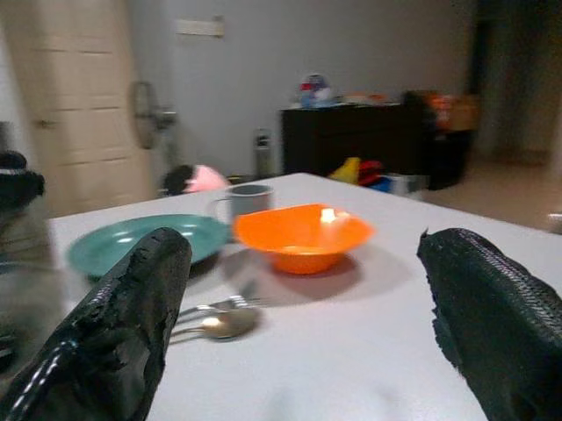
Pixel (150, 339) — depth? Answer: About 72mm.
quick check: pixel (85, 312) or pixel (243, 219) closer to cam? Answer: The closer one is pixel (85, 312).
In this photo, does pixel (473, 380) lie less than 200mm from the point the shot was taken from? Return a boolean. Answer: True
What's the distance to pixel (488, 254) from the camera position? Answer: Maybe 78mm.
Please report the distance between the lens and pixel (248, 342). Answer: It's 346mm away.
